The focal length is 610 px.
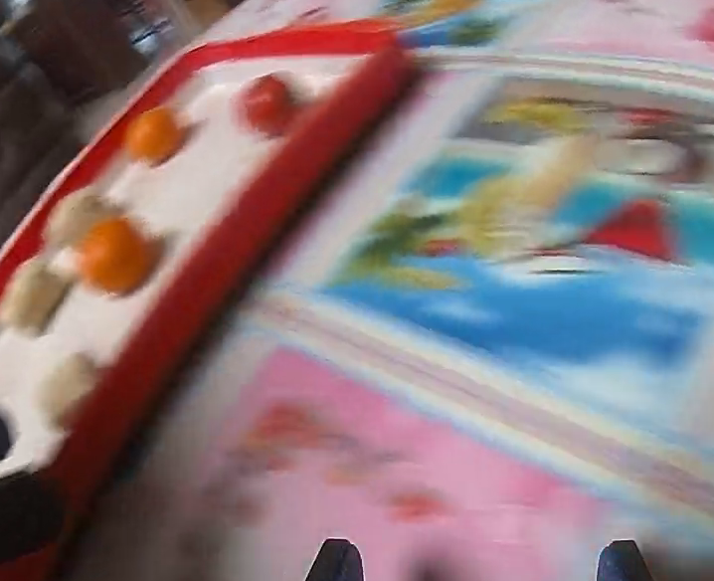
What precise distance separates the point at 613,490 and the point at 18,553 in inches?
5.27

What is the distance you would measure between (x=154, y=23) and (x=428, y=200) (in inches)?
166.36

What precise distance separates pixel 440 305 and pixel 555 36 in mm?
158

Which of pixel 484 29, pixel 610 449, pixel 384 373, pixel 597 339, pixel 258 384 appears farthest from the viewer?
pixel 484 29

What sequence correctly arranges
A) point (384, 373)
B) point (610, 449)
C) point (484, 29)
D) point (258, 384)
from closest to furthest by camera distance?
1. point (610, 449)
2. point (384, 373)
3. point (258, 384)
4. point (484, 29)

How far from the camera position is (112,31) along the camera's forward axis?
3.421 metres

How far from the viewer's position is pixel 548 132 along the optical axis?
0.212 metres

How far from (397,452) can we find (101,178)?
0.297 metres

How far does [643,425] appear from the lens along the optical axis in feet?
0.425

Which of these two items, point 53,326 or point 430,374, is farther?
point 53,326

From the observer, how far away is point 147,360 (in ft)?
0.656

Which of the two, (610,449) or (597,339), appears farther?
(597,339)

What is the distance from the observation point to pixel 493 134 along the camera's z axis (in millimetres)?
224

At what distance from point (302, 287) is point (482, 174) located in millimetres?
74

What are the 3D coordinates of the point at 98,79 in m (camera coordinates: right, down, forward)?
(-1.682, -1.386, 3.527)

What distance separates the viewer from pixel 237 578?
15.5cm

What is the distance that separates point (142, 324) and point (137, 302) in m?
0.071

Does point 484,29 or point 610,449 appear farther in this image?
point 484,29

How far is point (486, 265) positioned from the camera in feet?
0.602

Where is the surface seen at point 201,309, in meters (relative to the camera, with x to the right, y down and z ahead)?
(-0.055, 0.006, 0.213)

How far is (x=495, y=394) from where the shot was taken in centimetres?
15.4

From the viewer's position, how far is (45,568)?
0.589ft

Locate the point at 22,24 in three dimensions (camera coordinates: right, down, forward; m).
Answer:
(-2.288, -1.839, 3.381)
